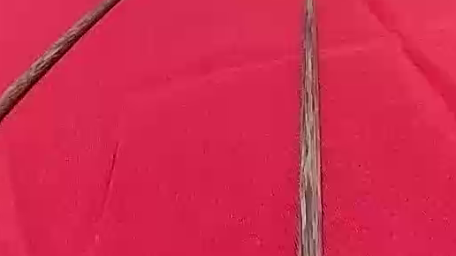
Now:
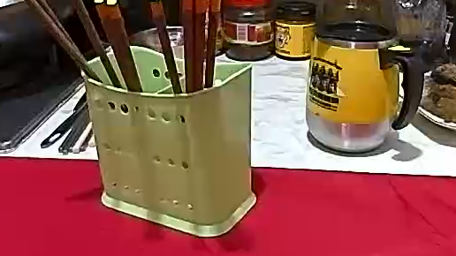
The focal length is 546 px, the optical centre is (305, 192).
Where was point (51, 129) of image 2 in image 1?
out of view
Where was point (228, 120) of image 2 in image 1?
out of view
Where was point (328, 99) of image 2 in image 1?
out of view
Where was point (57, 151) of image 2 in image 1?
out of view
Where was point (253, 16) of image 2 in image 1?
out of view
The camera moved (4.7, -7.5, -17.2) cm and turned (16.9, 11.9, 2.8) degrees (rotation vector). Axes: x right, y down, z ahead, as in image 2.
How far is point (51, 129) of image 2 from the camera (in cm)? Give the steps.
In image 1: out of view, so can't triangulate
Estimated depth ≈ 65.1 cm
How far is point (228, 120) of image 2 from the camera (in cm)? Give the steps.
In image 1: out of view, so can't triangulate
Estimated depth ≈ 43.2 cm
